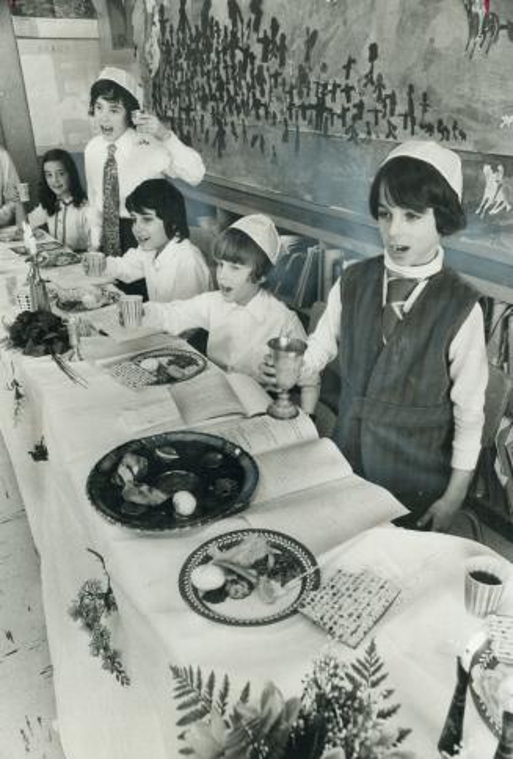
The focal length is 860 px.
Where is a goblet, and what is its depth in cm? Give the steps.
Position in the image: (286, 374)
Endpoints: (283, 417), (287, 337)
Span in the image = √((287 - 283)² + (417 - 337)²) = 80 px
Real span ≈ 16.2 cm
Distance from the camera = focal length · real span / span in the image = 860 · 16.2 / 80 = 174.2 cm
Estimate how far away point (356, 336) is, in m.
1.96
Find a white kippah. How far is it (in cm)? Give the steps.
Position in the image: (433, 159)
Endpoints: (399, 145), (462, 174)
Span in the image = √((462 - 399)² + (174 - 145)²) = 69 px
Real span ≈ 14.1 cm
Distance from the camera = focal length · real span / span in the image = 860 · 14.1 / 69 = 175.7 cm
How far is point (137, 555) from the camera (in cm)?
143.8
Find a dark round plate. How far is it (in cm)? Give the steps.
Position in the image: (173, 474)
Endpoints: (87, 491), (258, 471)
Span in the image = √((258 - 87)² + (491 - 471)²) = 172 px
Real span ≈ 32.3 cm
Distance from the camera = focal length · real span / span in the image = 860 · 32.3 / 172 = 161.5 cm
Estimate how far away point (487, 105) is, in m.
2.25
